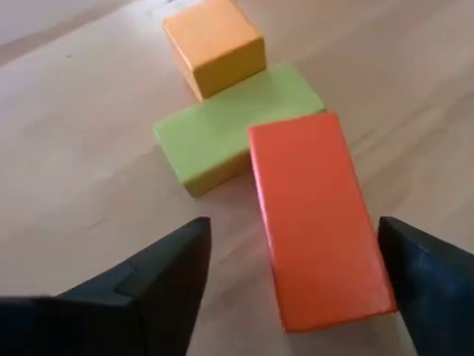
1. Seen from the camera, which direction should I sweep my arm to get from the red-orange bar at (319,216) over to the orange cube at (214,42): left or right?
left
2. If someone looked at this image through the back of the sheet, on which side of the orange cube at (214,42) would they see the red-orange bar at (319,216), right or left?
left
